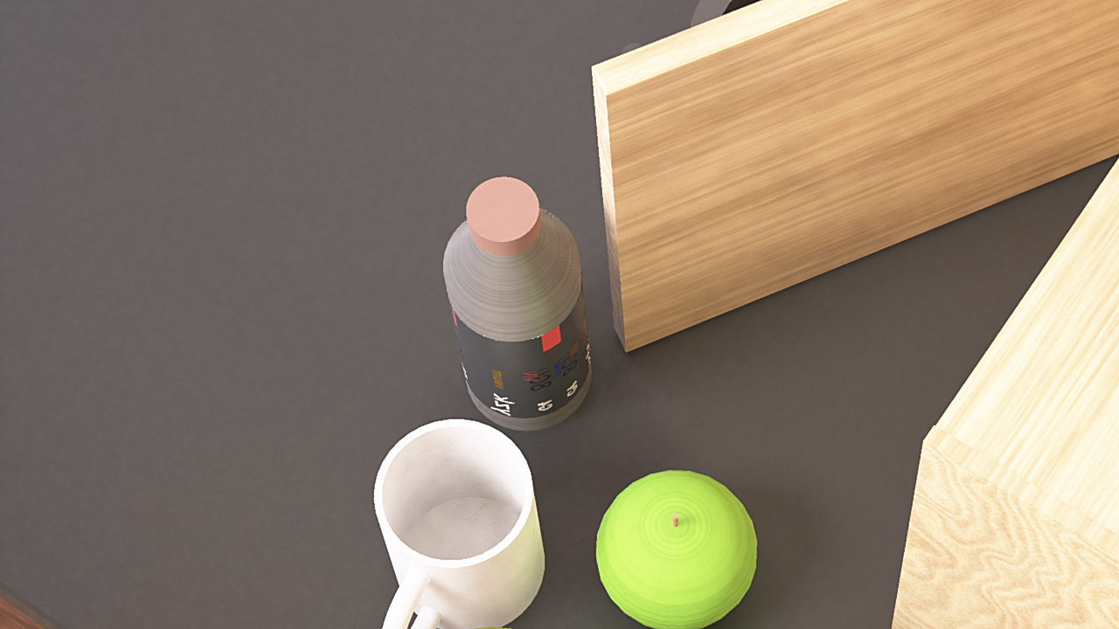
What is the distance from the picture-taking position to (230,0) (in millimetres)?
1372

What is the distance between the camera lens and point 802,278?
1282 mm

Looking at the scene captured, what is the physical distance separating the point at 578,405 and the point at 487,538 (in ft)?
0.253

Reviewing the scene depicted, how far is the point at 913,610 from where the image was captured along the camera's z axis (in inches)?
44.95

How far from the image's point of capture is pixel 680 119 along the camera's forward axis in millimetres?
1099

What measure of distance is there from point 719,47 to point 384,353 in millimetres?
290

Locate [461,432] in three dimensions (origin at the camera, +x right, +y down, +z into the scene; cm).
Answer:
(-4.2, 5.1, 117.9)

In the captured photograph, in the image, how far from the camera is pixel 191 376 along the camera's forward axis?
1.285 meters

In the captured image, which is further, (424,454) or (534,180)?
(534,180)

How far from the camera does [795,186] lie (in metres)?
1.195

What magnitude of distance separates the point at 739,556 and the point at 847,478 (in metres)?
0.092

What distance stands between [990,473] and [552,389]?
29.3 centimetres

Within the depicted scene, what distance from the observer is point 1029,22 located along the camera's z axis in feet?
3.769

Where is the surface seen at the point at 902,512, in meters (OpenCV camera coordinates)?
(0.154, 0.089, 1.237)

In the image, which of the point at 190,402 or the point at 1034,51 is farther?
the point at 190,402

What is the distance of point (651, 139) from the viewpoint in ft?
3.622

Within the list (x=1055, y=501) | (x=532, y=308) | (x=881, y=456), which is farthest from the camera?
(x=881, y=456)
